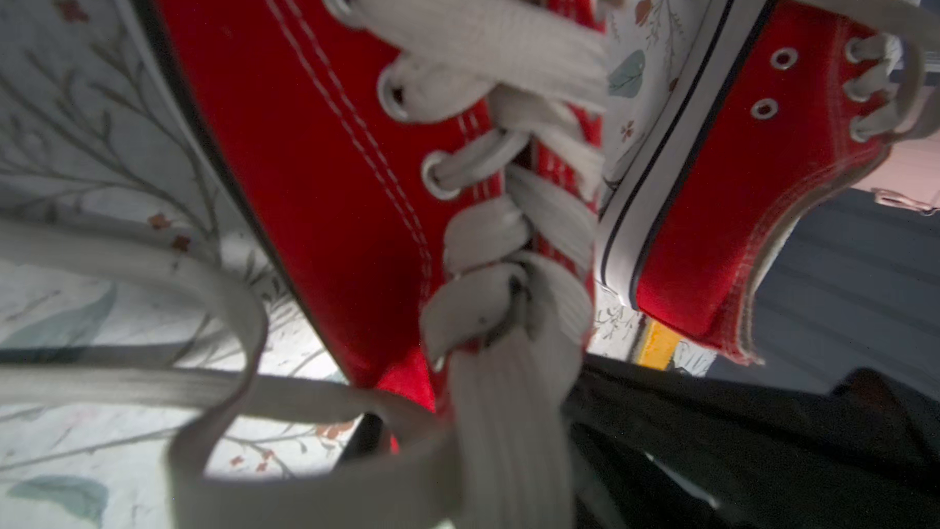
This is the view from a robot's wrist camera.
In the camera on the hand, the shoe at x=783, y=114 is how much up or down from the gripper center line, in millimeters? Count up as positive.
+60
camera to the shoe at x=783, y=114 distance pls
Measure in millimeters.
142
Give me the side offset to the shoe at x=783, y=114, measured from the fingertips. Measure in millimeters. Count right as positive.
+140
